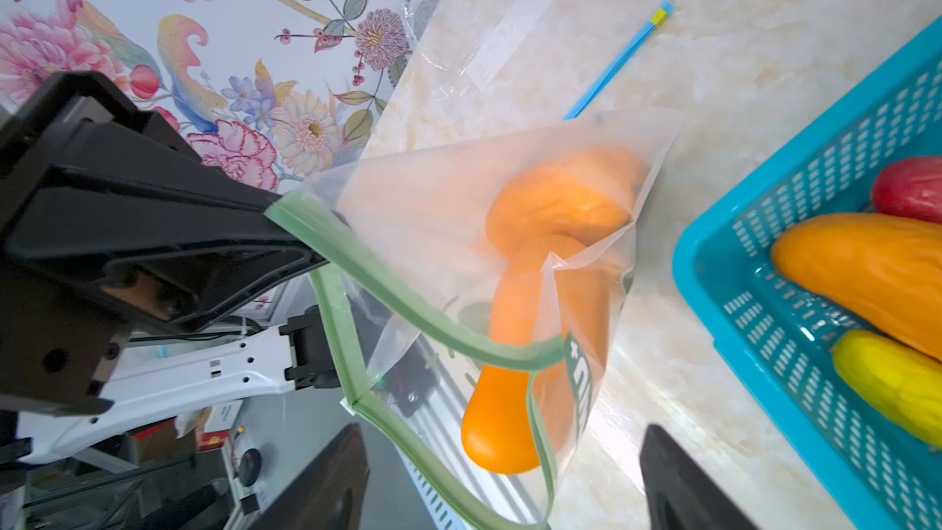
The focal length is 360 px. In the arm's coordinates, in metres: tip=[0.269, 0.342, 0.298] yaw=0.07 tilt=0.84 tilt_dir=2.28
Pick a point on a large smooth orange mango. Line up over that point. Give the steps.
Large smooth orange mango: pixel (934, 283)
Where the gripper would land: (686, 354)
Gap right in the picture ≈ 0.139 m
Gap up in the picture ≈ 0.049 m
Picture right, in the arm's axes = (cos(yaw), sin(yaw)) = (cos(0.07), sin(0.07)) = (0.998, 0.070)
Picture up, in the arm's axes = (-sin(yaw), cos(yaw)) = (-0.070, 0.998)
Move = gap right × picture right + gap up × picture up = 0.139 × (0.998, 0.070) + 0.049 × (-0.070, 0.998) = (0.135, 0.059) m
Target = tip + move = (0.269, 0.342) + (0.135, 0.059) = (0.404, 0.401) m
Length of the move = √(0.135² + 0.059²) = 0.147 m
Lined up already (within 0.02 m)? 0.147 ≥ 0.02, so no
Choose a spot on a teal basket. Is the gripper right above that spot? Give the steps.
Teal basket: pixel (894, 125)
Where the gripper would land: (686, 354)
Gap right in the picture ≈ 0.138 m
Gap up in the picture ≈ 0.142 m
Picture right, in the arm's axes = (cos(yaw), sin(yaw)) = (cos(0.07), sin(0.07)) = (0.998, 0.070)
Picture up, in the arm's axes = (-sin(yaw), cos(yaw)) = (-0.070, 0.998)
Move = gap right × picture right + gap up × picture up = 0.138 × (0.998, 0.070) + 0.142 × (-0.070, 0.998) = (0.128, 0.151) m
Target = tip + move = (0.269, 0.342) + (0.128, 0.151) = (0.397, 0.493) m
Length of the move = √(0.128² + 0.151²) = 0.198 m
Lined up (within 0.02 m)? 0.198 ≥ 0.02, so no
